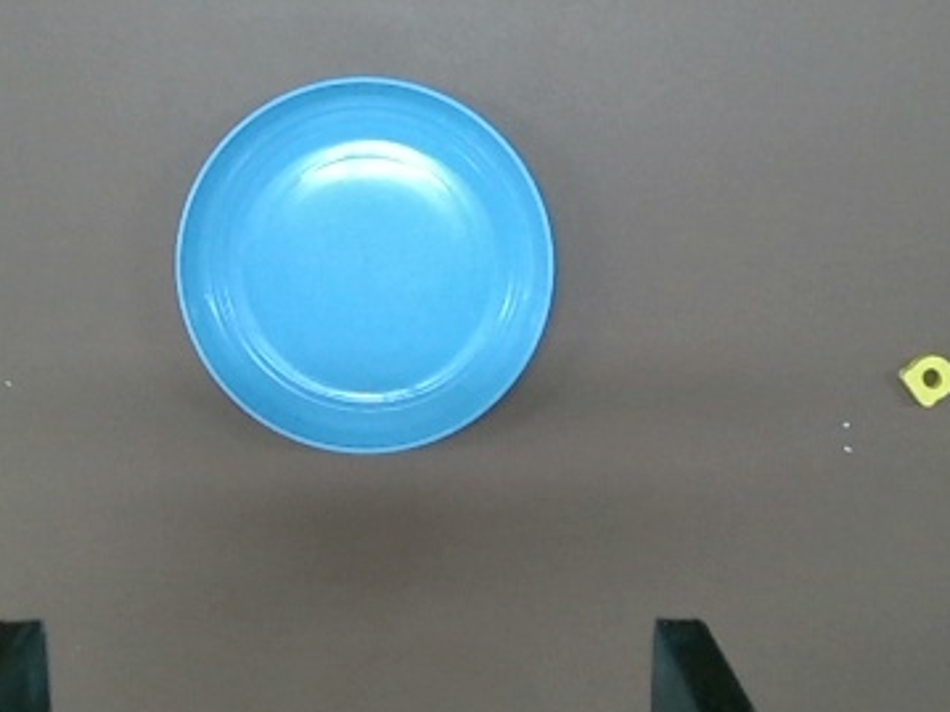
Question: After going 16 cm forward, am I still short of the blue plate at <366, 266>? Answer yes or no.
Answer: Yes

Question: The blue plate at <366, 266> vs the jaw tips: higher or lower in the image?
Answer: Higher

